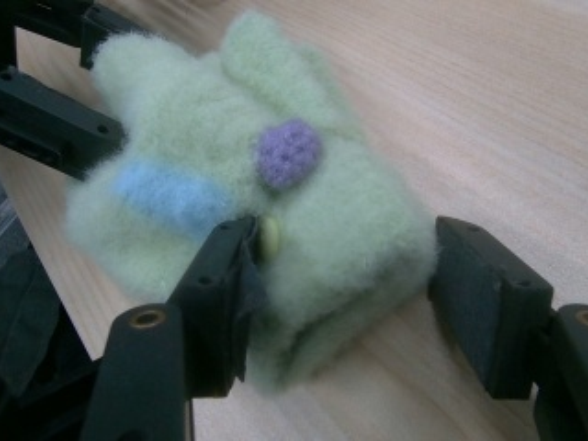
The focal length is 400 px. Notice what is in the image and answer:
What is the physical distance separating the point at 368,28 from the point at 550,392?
5.25 inches

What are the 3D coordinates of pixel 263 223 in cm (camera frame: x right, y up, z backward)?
(-0.7, -0.1, -8.8)

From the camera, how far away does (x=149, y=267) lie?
94 millimetres

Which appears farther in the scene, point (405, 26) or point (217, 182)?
point (405, 26)

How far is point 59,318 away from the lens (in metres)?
0.263

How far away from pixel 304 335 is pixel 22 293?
27.1 cm

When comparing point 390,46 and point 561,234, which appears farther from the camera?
point 390,46

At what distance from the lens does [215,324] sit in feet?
0.220

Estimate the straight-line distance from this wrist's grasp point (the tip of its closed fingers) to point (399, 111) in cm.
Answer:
5.3

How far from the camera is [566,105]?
111 mm

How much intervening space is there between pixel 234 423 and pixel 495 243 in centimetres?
8.8

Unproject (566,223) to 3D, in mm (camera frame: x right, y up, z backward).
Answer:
(71, -1, -101)

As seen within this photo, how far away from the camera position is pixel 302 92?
0.325 ft

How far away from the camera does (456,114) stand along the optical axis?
124 millimetres

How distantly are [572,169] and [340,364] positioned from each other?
83 mm

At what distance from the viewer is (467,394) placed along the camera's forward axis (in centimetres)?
9.7

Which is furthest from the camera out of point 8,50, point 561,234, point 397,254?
point 8,50

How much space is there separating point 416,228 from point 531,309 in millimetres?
25

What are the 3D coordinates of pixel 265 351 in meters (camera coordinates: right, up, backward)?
(-0.006, -0.029, -0.088)

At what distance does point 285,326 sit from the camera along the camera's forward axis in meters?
0.084

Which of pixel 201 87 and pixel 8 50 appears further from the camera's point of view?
pixel 8 50

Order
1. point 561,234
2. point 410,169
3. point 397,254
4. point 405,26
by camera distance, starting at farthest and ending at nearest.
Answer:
point 405,26 > point 410,169 > point 561,234 > point 397,254

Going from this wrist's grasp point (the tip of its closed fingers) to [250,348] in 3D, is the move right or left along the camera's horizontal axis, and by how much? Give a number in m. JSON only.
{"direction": "left", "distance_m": 0.022}

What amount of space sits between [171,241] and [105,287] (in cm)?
7.9

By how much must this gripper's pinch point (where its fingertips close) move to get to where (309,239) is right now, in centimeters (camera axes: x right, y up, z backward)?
(-0.9, 0.2, 2.6)

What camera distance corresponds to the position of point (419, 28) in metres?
0.141

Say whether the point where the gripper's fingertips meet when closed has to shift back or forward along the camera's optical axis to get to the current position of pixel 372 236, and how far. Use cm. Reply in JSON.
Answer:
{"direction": "back", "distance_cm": 3.4}
